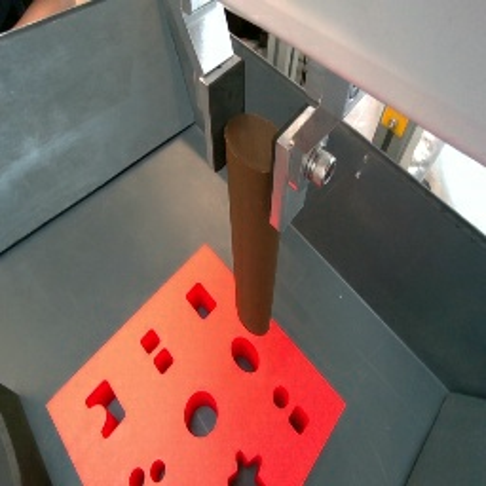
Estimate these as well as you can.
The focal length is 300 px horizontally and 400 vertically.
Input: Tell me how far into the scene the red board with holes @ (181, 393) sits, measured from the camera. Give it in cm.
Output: Roughly 32.0 cm.
